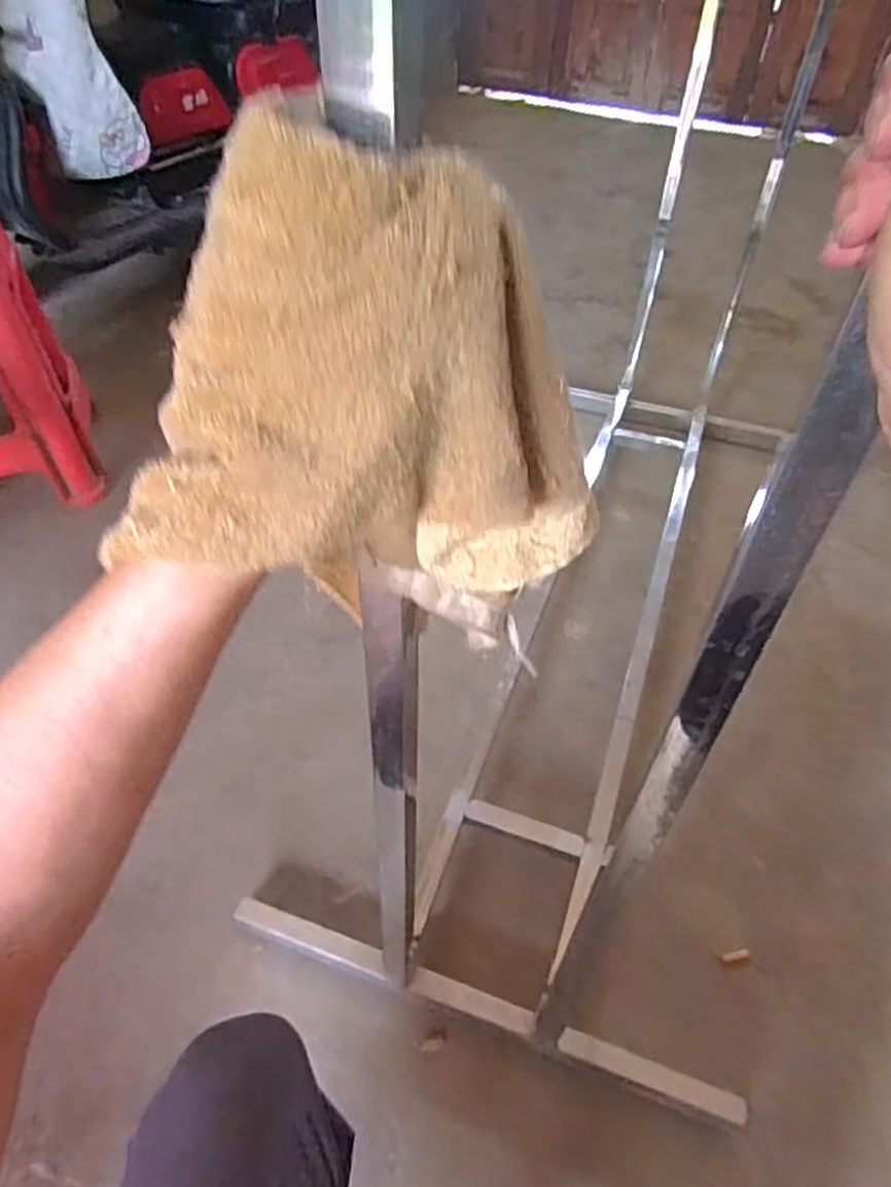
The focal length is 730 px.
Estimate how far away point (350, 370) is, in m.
0.238
